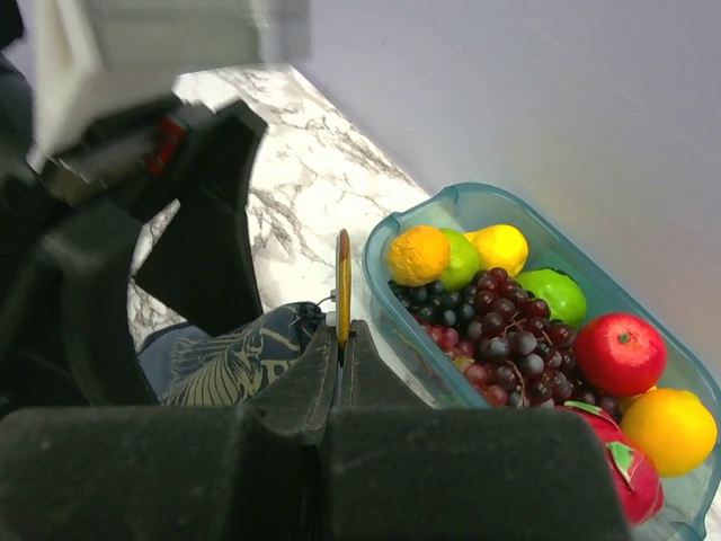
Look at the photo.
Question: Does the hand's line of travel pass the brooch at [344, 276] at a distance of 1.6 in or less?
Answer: yes

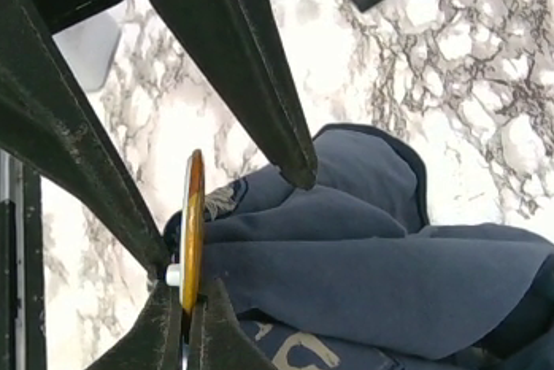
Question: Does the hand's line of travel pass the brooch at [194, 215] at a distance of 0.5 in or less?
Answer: no

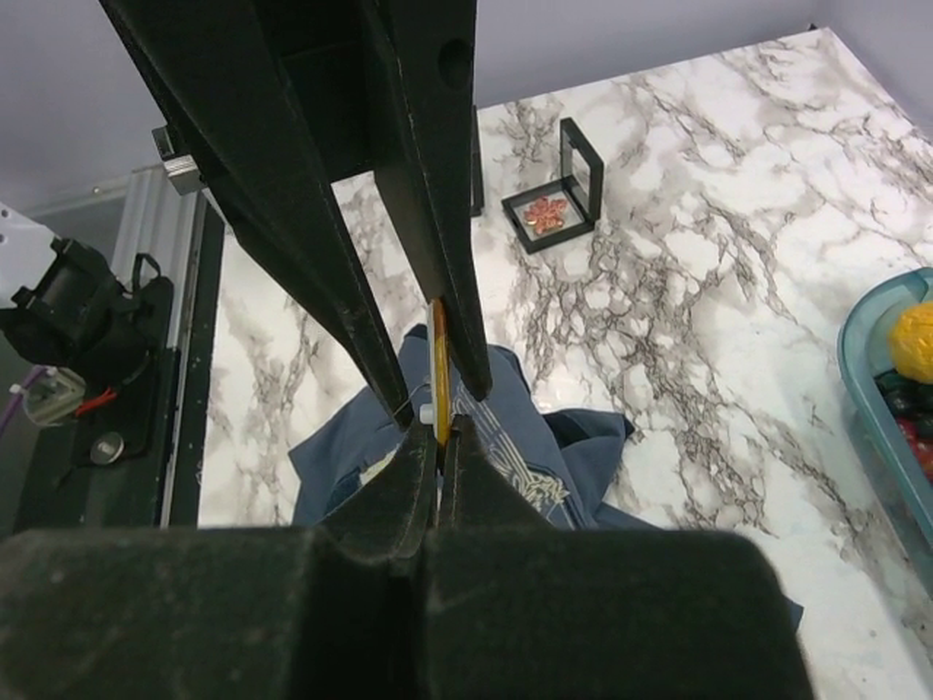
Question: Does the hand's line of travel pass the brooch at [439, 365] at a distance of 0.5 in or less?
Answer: no

